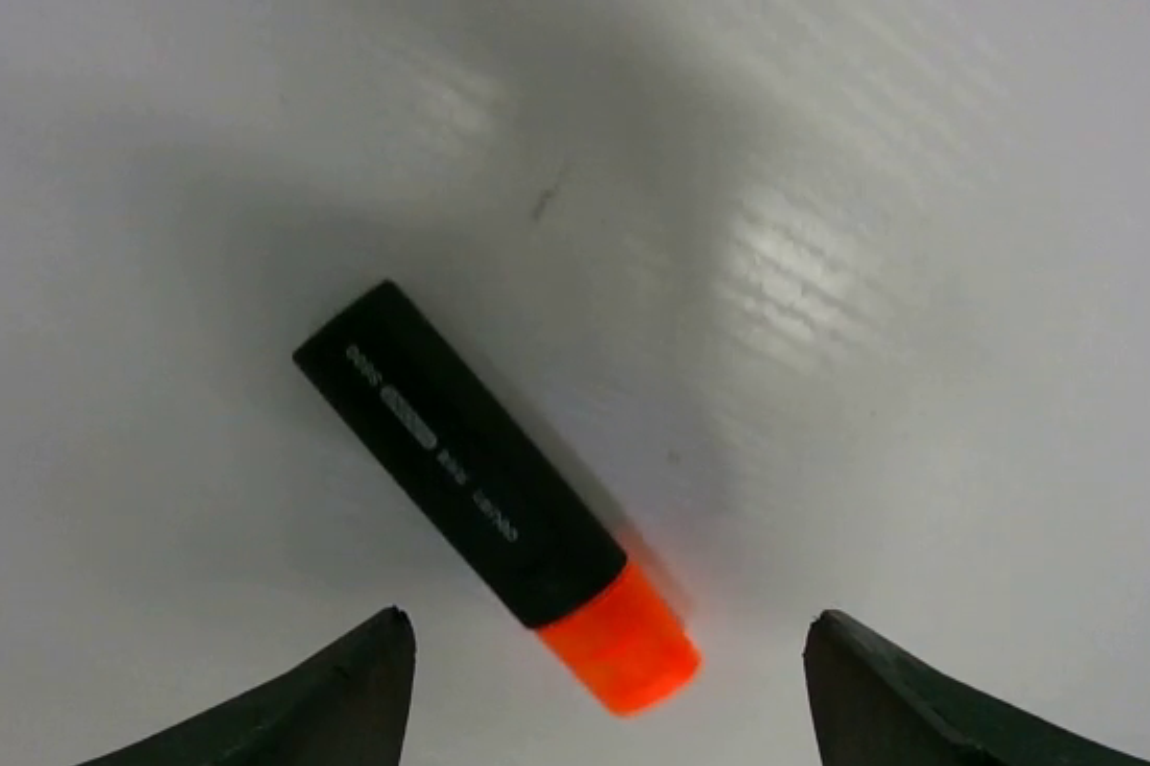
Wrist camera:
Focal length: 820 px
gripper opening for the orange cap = 1.0 inches.
